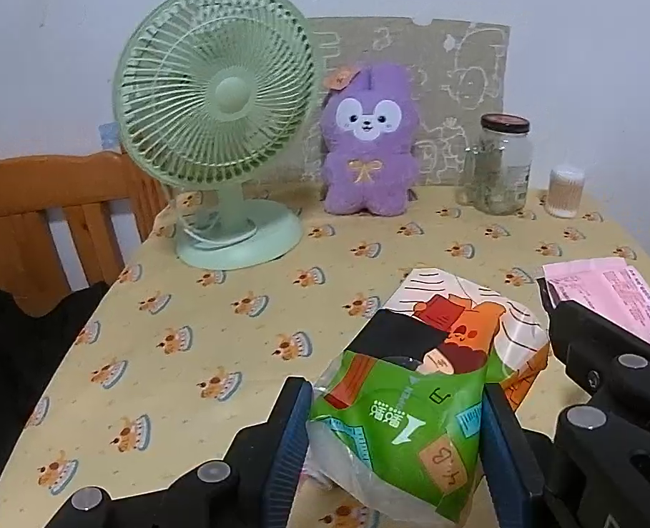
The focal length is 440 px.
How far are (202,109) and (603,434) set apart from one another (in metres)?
0.41

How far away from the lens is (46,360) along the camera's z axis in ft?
2.35

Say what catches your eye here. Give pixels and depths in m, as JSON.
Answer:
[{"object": "green tissue pack", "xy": [422, 399], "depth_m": 0.108}, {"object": "green fan", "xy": [218, 120], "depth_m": 0.394}, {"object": "counter", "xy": [214, 349], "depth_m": 0.400}]

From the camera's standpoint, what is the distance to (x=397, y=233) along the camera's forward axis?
0.57 m

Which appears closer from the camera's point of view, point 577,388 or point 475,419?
point 475,419

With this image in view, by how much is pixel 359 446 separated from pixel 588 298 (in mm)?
87

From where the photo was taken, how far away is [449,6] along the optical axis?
565mm

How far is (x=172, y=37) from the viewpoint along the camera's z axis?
0.35 m

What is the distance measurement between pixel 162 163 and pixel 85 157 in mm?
395

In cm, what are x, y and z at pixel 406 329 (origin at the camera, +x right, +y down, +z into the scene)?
(2.4, 1.9, 12.6)

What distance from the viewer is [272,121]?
17.24 inches

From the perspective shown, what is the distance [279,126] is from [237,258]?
0.17 m

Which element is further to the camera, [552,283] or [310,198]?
[310,198]

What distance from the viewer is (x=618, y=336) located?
8.9cm

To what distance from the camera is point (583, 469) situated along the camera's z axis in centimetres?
5.3

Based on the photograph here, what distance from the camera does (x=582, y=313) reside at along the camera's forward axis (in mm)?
106

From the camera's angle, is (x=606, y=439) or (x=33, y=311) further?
(x=33, y=311)

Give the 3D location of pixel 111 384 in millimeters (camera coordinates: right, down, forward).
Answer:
(-199, 107, 361)
